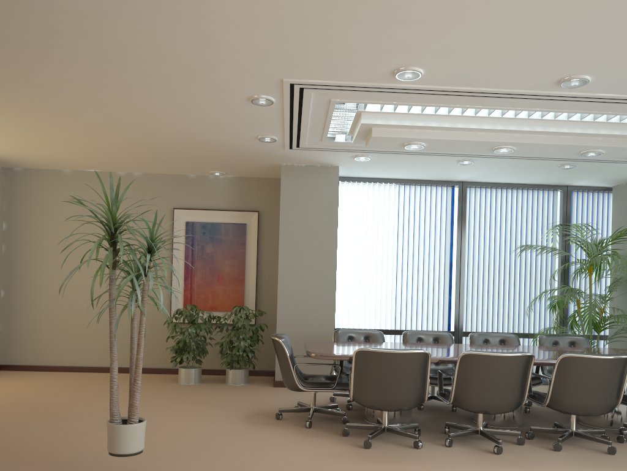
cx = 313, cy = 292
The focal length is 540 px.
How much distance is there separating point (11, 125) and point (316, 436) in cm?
472

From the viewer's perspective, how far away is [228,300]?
8218mm

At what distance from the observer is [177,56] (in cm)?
405

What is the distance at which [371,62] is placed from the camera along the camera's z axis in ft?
13.4

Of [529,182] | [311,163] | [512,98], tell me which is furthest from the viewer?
[529,182]

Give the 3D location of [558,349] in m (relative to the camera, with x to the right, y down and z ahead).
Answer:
(2.69, 0.62, 5.93)

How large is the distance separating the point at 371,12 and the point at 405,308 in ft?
17.6

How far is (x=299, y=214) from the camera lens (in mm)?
7377

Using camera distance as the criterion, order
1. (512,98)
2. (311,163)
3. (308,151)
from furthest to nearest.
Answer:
(311,163) > (308,151) > (512,98)

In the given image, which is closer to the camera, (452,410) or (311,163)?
(452,410)

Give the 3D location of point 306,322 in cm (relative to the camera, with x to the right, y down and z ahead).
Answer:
(-10, 41, 738)

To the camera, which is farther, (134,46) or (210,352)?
(210,352)

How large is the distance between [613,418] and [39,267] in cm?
782

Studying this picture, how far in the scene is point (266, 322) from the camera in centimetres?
828

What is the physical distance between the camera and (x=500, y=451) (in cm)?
449

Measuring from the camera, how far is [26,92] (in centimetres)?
492

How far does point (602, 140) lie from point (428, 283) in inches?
130

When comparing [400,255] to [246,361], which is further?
[400,255]

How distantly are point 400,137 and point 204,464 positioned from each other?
3.53 meters

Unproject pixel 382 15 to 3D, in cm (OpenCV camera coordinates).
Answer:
(43, -173, 337)

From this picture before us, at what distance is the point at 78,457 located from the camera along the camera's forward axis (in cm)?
410

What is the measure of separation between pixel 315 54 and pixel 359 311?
4722 millimetres

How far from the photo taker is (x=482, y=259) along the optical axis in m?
8.28
